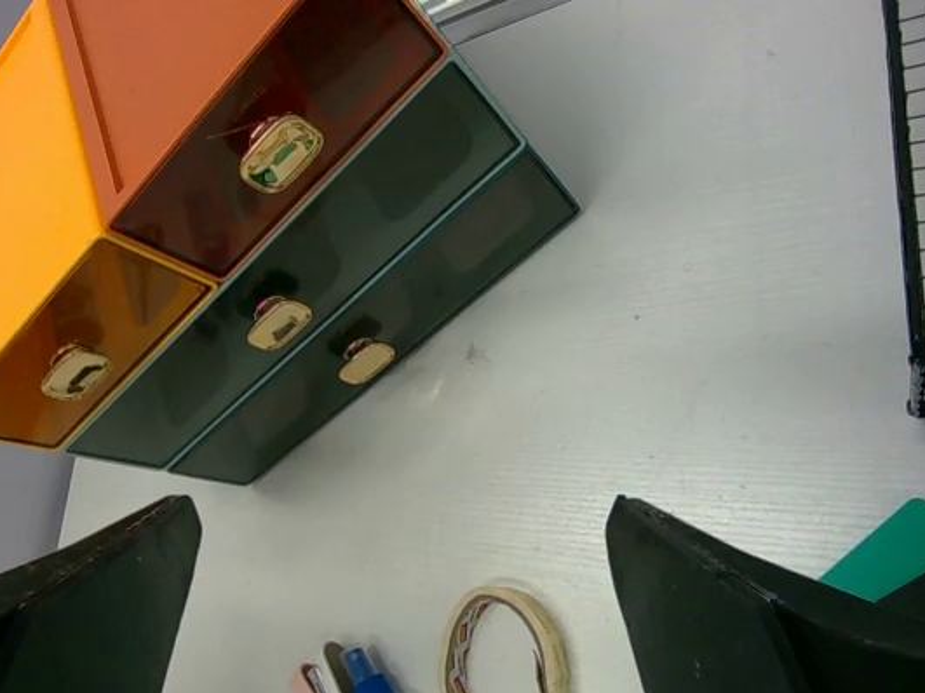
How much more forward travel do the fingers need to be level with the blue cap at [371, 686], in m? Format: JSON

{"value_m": 0.069}

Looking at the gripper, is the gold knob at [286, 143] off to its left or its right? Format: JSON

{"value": "left"}

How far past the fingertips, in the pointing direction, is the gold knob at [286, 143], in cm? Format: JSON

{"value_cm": 21.5}

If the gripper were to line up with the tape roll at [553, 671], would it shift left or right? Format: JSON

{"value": "right"}

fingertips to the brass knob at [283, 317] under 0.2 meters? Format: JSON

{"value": false}

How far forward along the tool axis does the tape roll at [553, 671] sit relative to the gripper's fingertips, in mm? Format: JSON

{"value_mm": 57}

